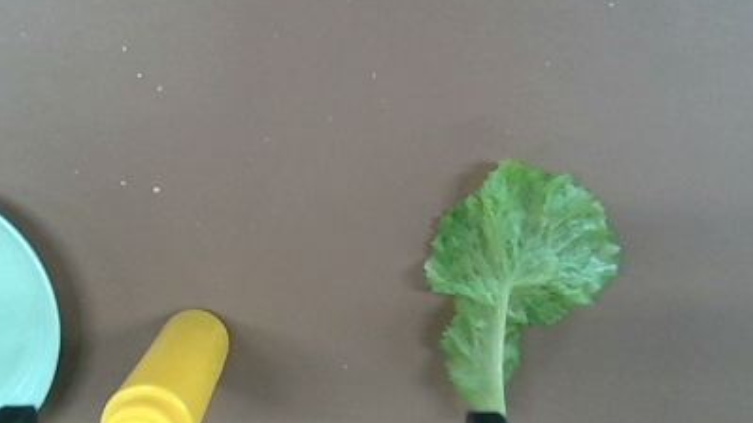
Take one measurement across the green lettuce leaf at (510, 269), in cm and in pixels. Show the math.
Real span ≈ 14.1 cm
Edge pixels: (444, 352), (578, 185)
Apparent span = √((578 - 444)² + (352 - 185)²) = 214 px
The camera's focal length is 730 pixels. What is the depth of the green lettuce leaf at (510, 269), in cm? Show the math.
Distance = focal length · real span / apparent span = 730 · 14.1 / 214 = 48.1 cm
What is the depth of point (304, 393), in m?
0.508
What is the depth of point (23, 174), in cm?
49.3
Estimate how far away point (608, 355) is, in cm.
50.0
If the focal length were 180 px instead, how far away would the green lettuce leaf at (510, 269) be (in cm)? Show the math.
Distance = focal length · real span / apparent span = 180 · 14.1 / 214 = 11.9 cm
